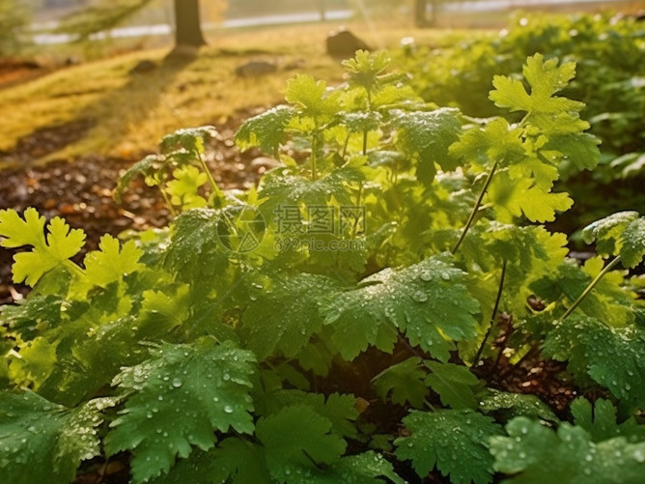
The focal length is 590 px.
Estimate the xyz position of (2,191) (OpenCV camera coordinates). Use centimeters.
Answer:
(-302, -47, 537)

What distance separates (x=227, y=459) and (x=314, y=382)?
2.12 feet

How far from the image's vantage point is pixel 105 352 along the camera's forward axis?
164 cm

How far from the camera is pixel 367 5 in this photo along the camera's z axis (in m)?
39.7

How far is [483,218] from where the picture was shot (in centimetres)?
218

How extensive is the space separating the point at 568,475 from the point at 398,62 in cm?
743

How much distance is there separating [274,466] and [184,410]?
265 mm

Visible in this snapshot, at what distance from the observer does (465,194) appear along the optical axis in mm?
2140

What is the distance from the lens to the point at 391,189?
2147 mm

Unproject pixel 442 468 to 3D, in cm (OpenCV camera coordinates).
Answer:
(28, 53, 141)

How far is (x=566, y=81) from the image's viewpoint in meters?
1.66

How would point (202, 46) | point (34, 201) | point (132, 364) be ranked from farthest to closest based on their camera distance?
point (202, 46), point (34, 201), point (132, 364)

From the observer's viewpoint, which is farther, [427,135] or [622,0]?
[622,0]

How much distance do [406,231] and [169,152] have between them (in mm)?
873

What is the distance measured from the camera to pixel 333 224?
1923 millimetres

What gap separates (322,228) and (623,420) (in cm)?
98

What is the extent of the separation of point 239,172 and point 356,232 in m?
3.15

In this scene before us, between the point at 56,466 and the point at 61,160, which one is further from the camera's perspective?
the point at 61,160

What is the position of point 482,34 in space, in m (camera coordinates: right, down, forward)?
(2.98, -3.89, 11.09)

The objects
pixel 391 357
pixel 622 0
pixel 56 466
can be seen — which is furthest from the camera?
pixel 622 0

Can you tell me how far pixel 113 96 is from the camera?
9.70 meters

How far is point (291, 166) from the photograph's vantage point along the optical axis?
2.09 m

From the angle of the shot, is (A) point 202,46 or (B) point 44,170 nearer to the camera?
(B) point 44,170
